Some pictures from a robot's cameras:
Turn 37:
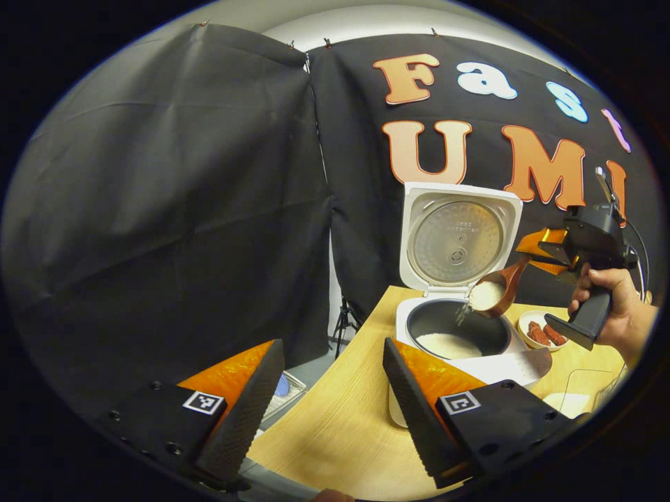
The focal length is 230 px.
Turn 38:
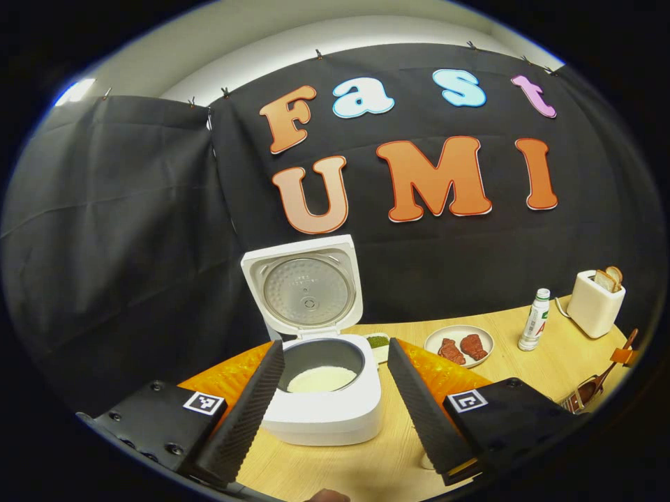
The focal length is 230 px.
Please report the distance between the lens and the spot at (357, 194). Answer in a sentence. It's about 772 mm away.
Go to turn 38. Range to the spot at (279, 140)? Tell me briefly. Estimated at 852 mm.
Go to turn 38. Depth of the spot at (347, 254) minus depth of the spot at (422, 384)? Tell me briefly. Estimated 338 mm.
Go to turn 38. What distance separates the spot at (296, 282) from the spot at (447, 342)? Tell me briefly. approx 453 mm
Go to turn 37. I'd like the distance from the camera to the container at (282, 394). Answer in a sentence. The depth is 926 mm.
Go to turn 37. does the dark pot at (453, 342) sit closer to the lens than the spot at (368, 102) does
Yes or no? yes
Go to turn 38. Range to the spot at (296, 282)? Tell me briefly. Roughly 472 mm.
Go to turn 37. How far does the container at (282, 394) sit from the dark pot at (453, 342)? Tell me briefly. Roughly 971 mm.
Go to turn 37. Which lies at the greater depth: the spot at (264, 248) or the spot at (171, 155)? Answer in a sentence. I'd go with the spot at (264, 248).
